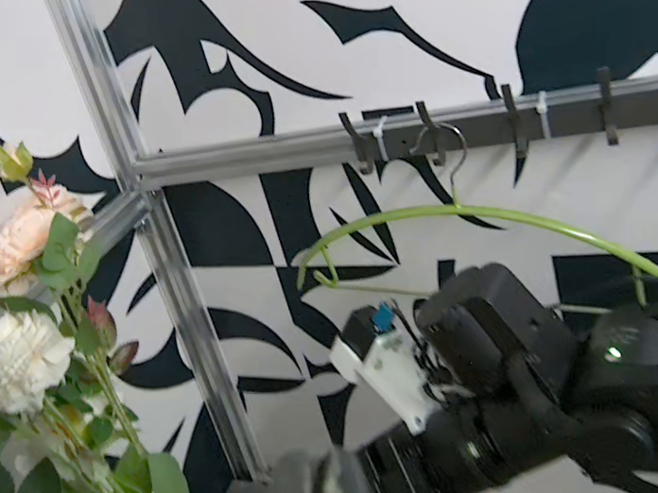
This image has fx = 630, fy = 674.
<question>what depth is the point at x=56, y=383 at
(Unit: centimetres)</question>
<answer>Approximately 47.1 centimetres.</answer>
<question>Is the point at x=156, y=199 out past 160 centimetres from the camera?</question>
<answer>no</answer>
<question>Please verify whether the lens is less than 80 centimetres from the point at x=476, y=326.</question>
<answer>yes</answer>
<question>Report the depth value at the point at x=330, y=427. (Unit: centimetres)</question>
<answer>Somewhere near 91.7 centimetres.</answer>
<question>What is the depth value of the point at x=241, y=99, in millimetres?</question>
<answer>697 millimetres or so.</answer>
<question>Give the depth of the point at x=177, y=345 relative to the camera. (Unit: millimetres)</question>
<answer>Looks like 891 millimetres.</answer>
